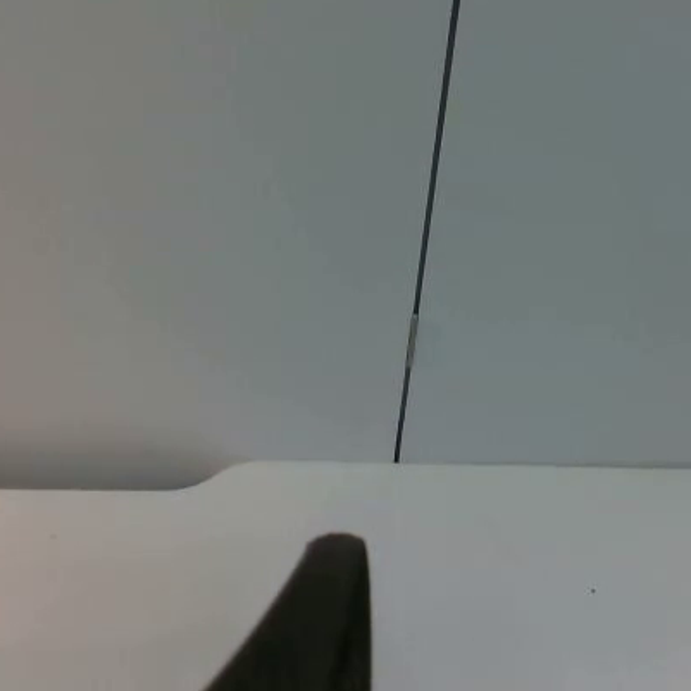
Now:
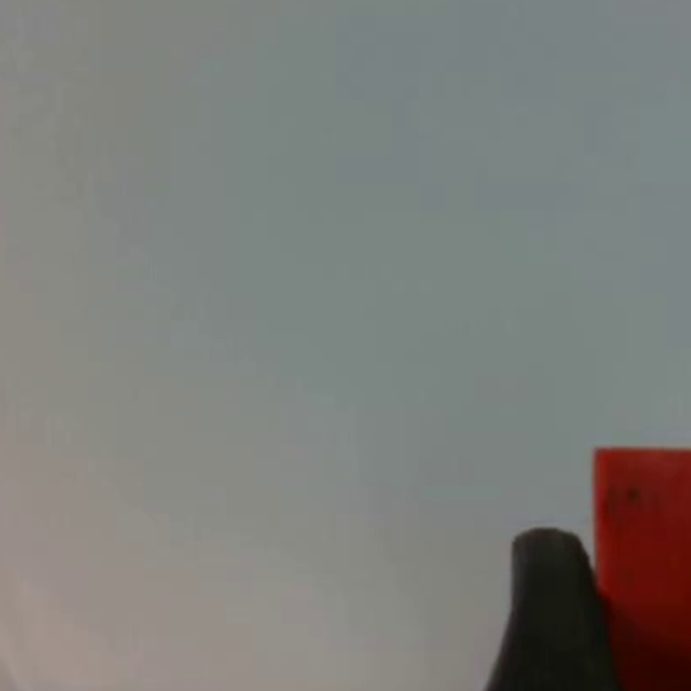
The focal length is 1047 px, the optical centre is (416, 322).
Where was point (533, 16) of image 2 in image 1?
out of view
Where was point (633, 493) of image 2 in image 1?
moved
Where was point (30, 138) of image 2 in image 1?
out of view
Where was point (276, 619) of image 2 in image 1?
[42, 307]
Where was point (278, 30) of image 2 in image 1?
out of view
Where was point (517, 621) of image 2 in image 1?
on the gripper
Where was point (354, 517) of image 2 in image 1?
[109, 202]
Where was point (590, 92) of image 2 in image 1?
out of view
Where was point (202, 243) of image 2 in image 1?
out of view
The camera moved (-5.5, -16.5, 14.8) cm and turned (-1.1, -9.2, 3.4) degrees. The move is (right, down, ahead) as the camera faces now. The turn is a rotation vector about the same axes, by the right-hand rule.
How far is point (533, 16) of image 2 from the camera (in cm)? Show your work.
In image 1: out of view, so can't triangulate
Depth by eye ≈ 32.2 cm
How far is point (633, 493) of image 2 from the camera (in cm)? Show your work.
In image 1: it moved, so can't triangulate
Depth by eye ≈ 10.1 cm
